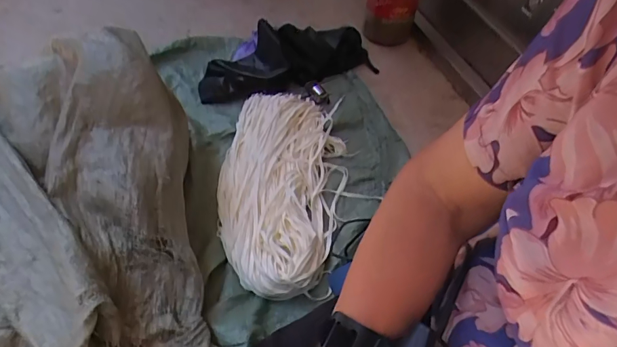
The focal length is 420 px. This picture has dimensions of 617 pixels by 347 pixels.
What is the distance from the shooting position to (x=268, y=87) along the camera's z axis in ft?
3.69

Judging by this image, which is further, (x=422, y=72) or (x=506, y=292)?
(x=422, y=72)

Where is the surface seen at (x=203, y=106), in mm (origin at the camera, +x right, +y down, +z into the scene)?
(-286, -181, 1138)

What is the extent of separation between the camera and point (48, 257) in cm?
56.3

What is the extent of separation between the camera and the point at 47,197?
616 millimetres

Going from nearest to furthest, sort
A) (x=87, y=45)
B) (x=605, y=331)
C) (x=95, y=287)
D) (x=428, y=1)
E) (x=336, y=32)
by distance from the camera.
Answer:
(x=605, y=331)
(x=95, y=287)
(x=87, y=45)
(x=428, y=1)
(x=336, y=32)

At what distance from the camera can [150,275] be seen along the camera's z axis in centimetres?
65.1

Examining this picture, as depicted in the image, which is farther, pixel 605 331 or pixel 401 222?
pixel 401 222

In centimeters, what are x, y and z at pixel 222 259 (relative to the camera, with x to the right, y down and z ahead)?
(-16.2, 16.2, 78.8)

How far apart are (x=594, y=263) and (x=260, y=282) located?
592 millimetres

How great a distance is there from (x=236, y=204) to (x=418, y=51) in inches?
28.21

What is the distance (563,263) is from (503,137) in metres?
0.09

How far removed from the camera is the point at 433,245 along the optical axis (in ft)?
1.08

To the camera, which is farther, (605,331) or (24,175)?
(24,175)

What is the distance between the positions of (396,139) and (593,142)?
32.89 inches

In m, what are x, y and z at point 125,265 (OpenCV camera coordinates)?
(-0.281, 0.141, 0.645)

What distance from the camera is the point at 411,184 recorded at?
32.7cm

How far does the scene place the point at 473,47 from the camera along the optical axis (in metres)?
1.21

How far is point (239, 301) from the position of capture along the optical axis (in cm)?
73.6

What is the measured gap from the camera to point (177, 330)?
0.64m

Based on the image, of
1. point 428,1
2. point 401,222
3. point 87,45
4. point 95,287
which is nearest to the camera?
point 401,222

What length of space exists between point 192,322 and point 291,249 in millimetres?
214

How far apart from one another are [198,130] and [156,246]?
39.5 cm
